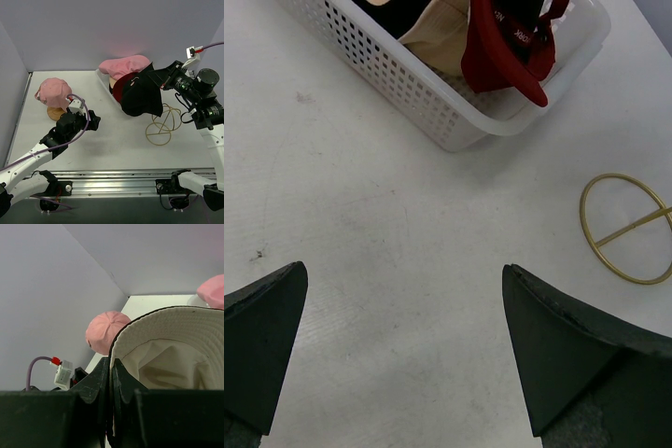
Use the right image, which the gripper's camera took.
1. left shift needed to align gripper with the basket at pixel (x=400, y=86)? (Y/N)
Y
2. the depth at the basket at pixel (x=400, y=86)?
0.347 m
